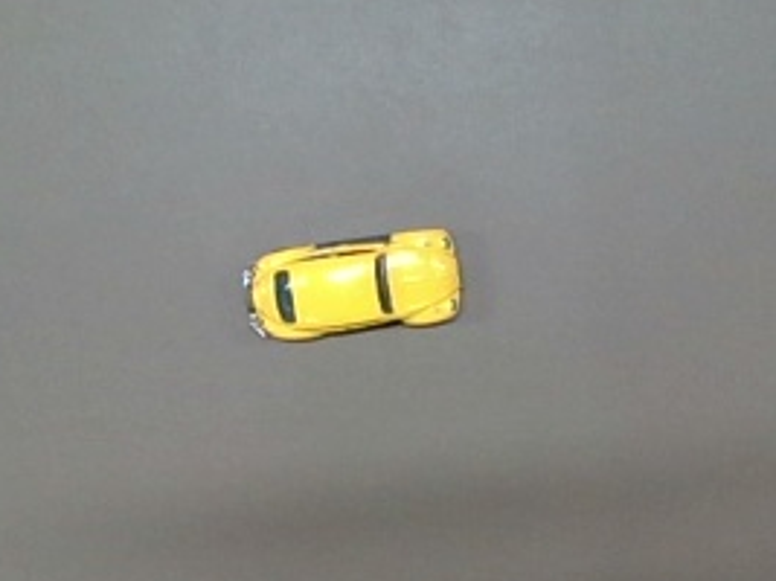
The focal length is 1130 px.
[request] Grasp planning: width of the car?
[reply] 2 in
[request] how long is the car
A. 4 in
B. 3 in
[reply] A. 4 in
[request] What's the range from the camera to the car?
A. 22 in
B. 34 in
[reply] A. 22 in
